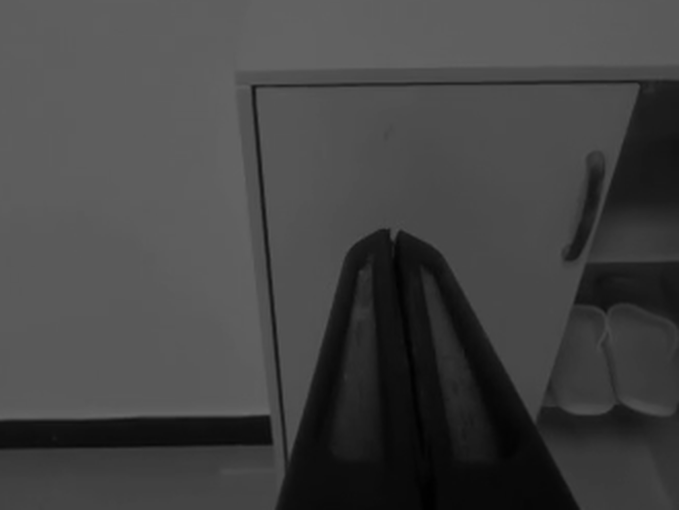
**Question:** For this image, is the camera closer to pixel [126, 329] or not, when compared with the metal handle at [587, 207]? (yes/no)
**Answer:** no

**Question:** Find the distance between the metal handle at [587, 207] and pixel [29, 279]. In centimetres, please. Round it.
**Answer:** 72 cm

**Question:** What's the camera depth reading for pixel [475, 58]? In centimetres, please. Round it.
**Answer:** 43 cm

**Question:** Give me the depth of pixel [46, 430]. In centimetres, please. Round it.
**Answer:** 109 cm

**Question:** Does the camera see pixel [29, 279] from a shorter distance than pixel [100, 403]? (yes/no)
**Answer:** yes

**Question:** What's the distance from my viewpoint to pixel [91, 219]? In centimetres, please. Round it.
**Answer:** 84 cm

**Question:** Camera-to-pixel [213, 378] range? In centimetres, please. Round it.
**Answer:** 104 cm

